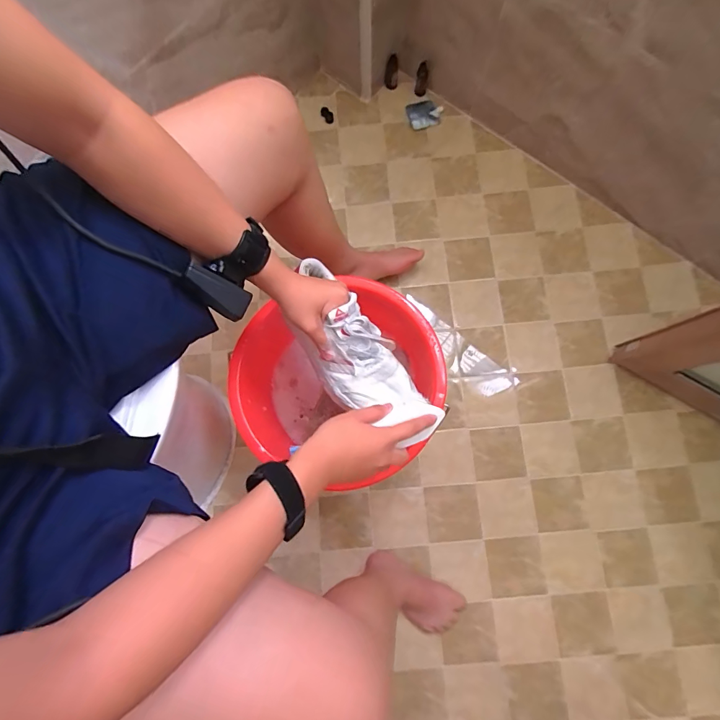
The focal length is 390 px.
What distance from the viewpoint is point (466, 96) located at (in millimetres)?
906

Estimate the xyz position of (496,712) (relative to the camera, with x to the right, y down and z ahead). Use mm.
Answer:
(249, 645, 710)

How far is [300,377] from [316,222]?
263 mm

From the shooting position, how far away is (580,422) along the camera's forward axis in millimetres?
805

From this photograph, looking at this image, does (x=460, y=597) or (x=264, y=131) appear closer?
(x=264, y=131)

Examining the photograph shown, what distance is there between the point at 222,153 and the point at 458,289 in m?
0.581

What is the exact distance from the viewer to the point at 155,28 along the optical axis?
2.005 ft

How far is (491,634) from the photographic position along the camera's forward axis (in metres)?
0.734

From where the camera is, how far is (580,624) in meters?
0.730

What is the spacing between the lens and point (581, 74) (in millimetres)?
712

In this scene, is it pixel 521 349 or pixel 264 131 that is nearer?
pixel 264 131

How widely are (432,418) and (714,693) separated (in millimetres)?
821

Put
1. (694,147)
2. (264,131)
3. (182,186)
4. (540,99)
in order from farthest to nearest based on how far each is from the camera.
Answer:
(540,99) → (694,147) → (264,131) → (182,186)

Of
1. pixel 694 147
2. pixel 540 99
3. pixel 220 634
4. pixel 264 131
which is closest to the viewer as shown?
pixel 220 634

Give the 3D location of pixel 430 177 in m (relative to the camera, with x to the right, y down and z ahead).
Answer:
(0.168, -0.435, 0.926)

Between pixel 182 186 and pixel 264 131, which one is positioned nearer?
pixel 182 186

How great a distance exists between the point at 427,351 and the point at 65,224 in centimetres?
43.0

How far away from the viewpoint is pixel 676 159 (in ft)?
2.393

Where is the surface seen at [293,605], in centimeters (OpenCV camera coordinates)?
(-5.9, 21.9, 34.5)

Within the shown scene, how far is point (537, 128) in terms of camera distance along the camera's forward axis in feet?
2.812

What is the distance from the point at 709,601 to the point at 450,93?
3.915 ft

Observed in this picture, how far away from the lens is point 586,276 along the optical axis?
0.872 meters

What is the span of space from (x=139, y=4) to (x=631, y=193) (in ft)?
3.162
